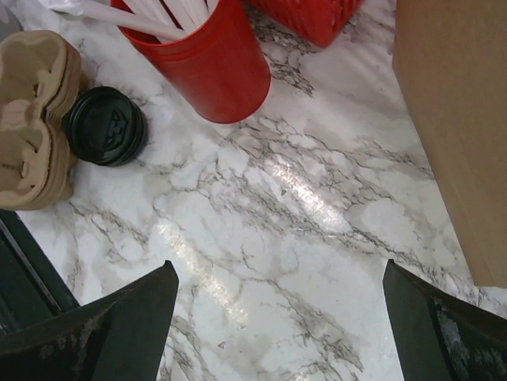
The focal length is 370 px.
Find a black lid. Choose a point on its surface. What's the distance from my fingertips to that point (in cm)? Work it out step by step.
Where the fingertips would meet: at (278, 276), depth ≈ 14.9 cm
Black lid: at (107, 130), depth ≈ 44.3 cm
Forward = object depth − fingertip depth = 44.3 − 14.9 = 29.4 cm
Right of the fingertips ≈ -22.0 cm
Down from the fingertips ≈ -13.6 cm
Straight-line distance = √(forward² + right² + down²) = √(29.4² + (-22.0)² + (-13.6)²) = 39.2 cm
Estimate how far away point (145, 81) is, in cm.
47.8
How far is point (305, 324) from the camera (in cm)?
39.5
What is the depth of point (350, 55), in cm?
43.1
